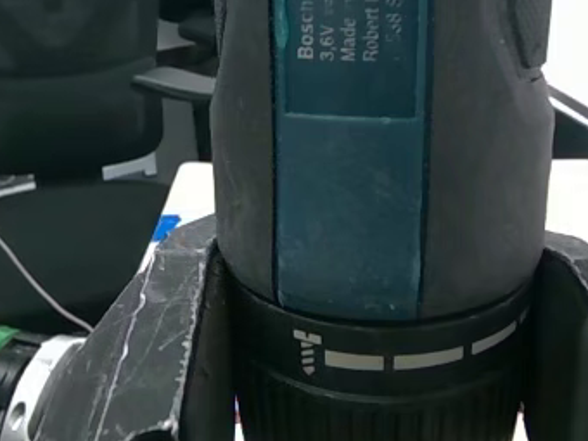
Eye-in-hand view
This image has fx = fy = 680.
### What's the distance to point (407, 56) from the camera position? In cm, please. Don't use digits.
six centimetres

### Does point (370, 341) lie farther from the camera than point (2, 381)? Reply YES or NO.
NO

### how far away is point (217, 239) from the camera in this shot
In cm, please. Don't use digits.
eight centimetres

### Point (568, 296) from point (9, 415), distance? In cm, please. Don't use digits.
twenty-two centimetres

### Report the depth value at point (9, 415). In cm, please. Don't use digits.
twenty-four centimetres

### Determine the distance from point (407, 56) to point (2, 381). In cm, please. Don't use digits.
twenty-three centimetres

